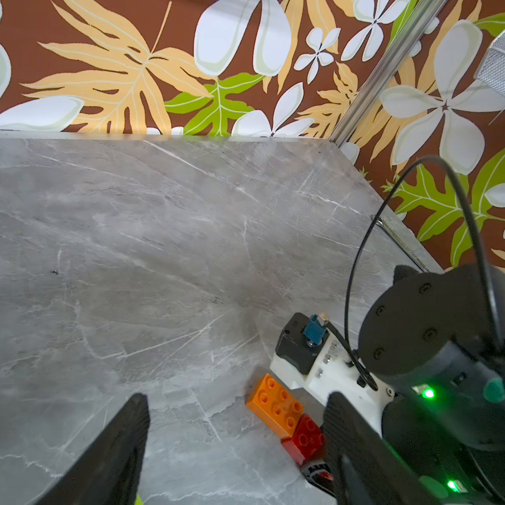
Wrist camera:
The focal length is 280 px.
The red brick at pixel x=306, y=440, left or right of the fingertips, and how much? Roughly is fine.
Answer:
Right: 67 mm
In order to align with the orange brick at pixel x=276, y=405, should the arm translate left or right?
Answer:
Right
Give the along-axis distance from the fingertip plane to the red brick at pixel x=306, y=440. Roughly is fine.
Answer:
100 mm
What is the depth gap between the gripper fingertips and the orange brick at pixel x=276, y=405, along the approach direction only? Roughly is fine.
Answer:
117 mm
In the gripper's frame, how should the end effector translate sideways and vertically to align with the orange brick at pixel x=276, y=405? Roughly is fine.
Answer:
Right: 38 mm / down: 160 mm
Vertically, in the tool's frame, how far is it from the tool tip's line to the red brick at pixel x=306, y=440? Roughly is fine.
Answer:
Down: 184 mm
